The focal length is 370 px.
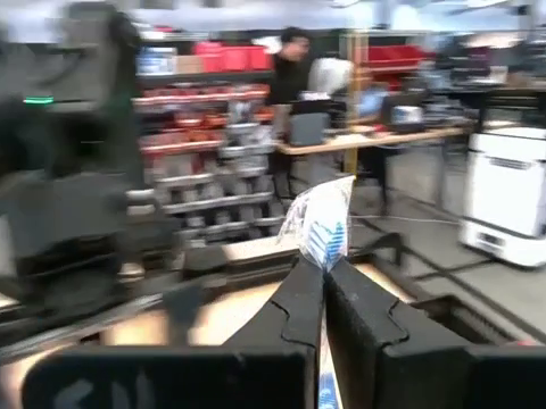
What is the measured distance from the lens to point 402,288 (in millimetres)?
571

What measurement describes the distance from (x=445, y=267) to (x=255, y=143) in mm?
1392

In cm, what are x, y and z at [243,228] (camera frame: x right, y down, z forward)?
(-18.1, 15.5, 232.8)

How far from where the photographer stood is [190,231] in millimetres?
2223

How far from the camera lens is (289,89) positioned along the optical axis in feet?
7.272

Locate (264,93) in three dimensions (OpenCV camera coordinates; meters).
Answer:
(-0.048, -0.650, 2.157)

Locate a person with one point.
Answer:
(289, 68)

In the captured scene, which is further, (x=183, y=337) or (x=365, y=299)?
(x=183, y=337)

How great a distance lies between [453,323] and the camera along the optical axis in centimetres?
46.0

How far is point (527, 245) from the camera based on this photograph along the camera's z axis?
210.1 centimetres

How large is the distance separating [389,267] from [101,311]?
507mm

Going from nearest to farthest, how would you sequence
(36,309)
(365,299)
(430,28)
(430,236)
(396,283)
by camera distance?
(365,299) → (36,309) → (396,283) → (430,236) → (430,28)

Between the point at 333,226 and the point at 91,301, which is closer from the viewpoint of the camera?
the point at 333,226

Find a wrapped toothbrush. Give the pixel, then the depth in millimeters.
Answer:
(322, 223), 99 millimeters

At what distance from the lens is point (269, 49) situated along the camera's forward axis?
6.921 ft

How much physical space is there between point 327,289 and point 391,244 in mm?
629

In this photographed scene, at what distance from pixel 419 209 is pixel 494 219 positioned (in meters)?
0.920

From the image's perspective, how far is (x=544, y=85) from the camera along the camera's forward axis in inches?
70.52

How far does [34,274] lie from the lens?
0.643 feet
